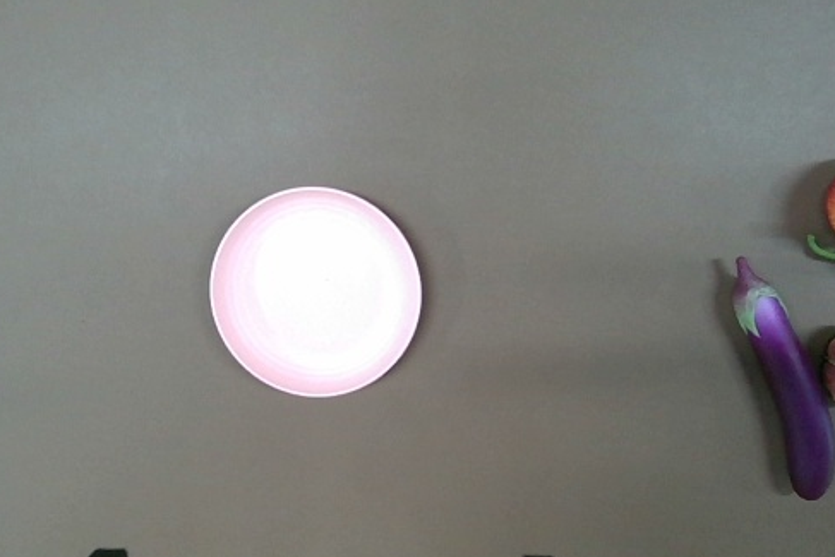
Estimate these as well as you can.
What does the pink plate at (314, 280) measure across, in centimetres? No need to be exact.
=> About 20 centimetres.
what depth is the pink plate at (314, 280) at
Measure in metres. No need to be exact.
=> About 0.64 metres.
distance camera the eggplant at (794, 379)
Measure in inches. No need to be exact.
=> About 24 inches.
